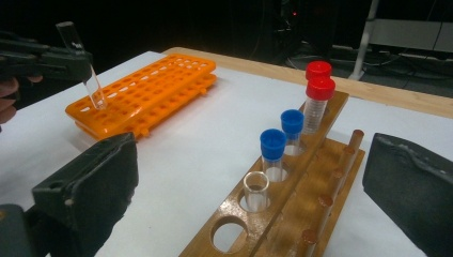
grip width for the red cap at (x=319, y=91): 20 mm
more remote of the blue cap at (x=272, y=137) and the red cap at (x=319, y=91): the red cap
